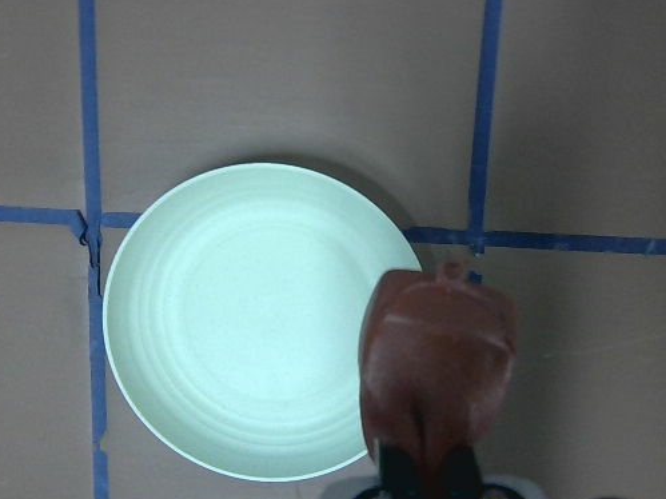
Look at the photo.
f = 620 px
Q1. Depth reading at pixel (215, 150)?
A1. about 0.383 m

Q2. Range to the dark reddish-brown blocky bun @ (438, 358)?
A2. about 0.150 m

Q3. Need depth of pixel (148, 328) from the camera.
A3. about 0.402 m

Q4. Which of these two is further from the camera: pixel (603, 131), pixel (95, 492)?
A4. pixel (95, 492)

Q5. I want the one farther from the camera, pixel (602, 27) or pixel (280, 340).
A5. pixel (280, 340)

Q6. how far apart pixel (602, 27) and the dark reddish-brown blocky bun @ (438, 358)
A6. about 0.282 m

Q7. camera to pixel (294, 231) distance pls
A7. about 0.382 m

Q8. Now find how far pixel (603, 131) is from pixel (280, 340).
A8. about 0.236 m

